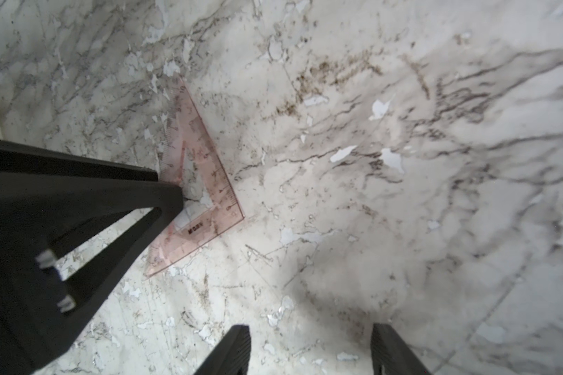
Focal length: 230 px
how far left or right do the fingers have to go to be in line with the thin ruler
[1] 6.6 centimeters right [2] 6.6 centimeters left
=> 2
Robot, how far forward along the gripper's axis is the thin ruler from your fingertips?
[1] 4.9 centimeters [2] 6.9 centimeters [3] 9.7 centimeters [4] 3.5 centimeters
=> 2
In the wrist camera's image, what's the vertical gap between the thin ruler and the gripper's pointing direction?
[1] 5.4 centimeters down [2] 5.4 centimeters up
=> 2
